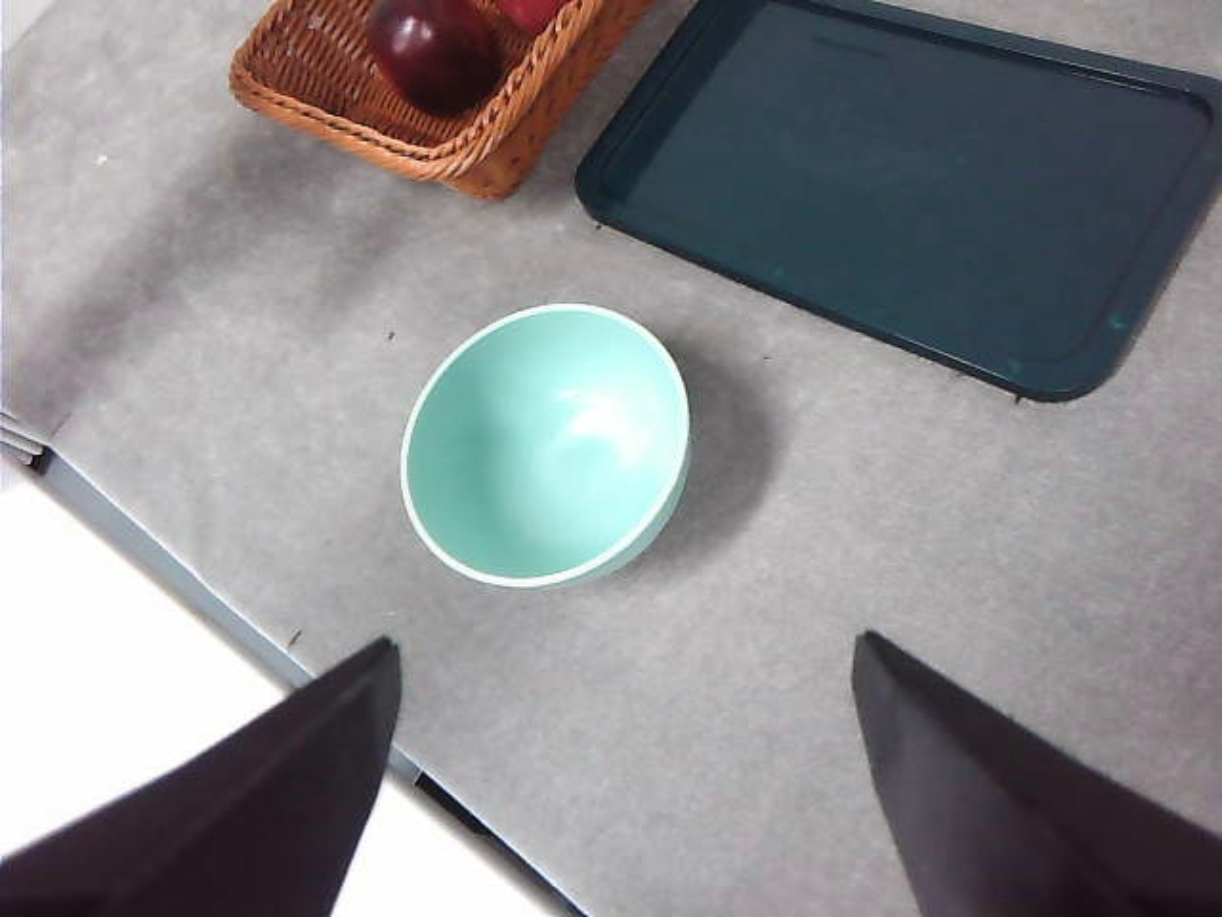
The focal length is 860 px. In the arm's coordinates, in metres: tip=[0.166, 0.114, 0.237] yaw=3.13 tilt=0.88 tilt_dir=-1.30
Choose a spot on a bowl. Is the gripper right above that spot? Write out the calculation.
Bowl: pixel (545, 440)
Spot straight below the gripper: (822, 801)
Offset right in the picture: about -0.107 m
Offset up in the picture: about 0.152 m
Picture right, in the arm's axes = (cos(yaw), sin(yaw)) = (cos(3.13), sin(3.13)) = (-1.000, 0.012)
Picture up, in the arm's axes = (-sin(yaw), cos(yaw)) = (-0.012, -1.000)
Move = offset right * picture right + offset up * picture up = -0.107 * (-1.000, 0.012) + 0.152 * (-0.012, -1.000) = (0.105, -0.153) m
New position = tip + move = (0.166, 0.114) + (0.105, -0.153) = (0.271, -0.039) m
Length of the move = sqrt(0.105^2 + (-0.153)^2) = 0.186 m
Lined up (within 0.02 m)? 0.186 >= 0.02, so no
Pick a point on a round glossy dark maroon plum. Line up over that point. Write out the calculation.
Round glossy dark maroon plum: pixel (434, 46)
Spot straight below the gripper: (822, 801)
Offset right in the picture: about -0.157 m
Offset up in the picture: about 0.365 m
Picture right, in the arm's axes = (cos(yaw), sin(yaw)) = (cos(3.13), sin(3.13)) = (-1.000, 0.012)
Picture up, in the arm's axes = (-sin(yaw), cos(yaw)) = (-0.012, -1.000)
Move = offset right * picture right + offset up * picture up = -0.157 * (-1.000, 0.012) + 0.365 * (-0.012, -1.000) = (0.153, -0.367) m
New position = tip + move = (0.166, 0.114) + (0.153, -0.367) = (0.319, -0.253) m
Length of the move = sqrt(0.153^2 + (-0.367)^2) = 0.398 m
Lined up before moving (within 0.02 m)? 0.398 >= 0.02, so no
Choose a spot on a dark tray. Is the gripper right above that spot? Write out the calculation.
Dark tray: pixel (978, 195)
Spot straight below the gripper: (822, 801)
Offset right in the picture: about 0.092 m
Offset up in the picture: about 0.244 m
Picture right, in the arm's axes = (cos(yaw), sin(yaw)) = (cos(3.13), sin(3.13)) = (-1.000, 0.012)
Picture up, in the arm's axes = (-sin(yaw), cos(yaw)) = (-0.012, -1.000)
Move = offset right * picture right + offset up * picture up = 0.092 * (-1.000, 0.012) + 0.244 * (-0.012, -1.000) = (-0.095, -0.243) m
New position = tip + move = (0.166, 0.114) + (-0.095, -0.243) = (0.071, -0.129) m
Length of the move = sqrt((-0.095)^2 + (-0.243)^2) = 0.261 m
Lined up (within 0.02 m)? 0.261 >= 0.02, so no
